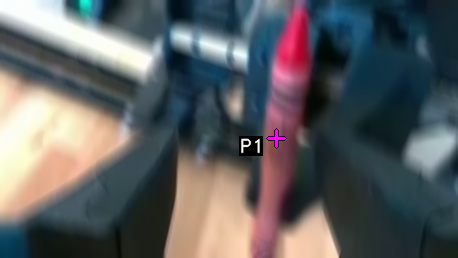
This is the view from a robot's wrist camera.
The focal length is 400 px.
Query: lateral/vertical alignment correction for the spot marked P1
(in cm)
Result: right 0.6 centimetres, then up 0.3 centimetres
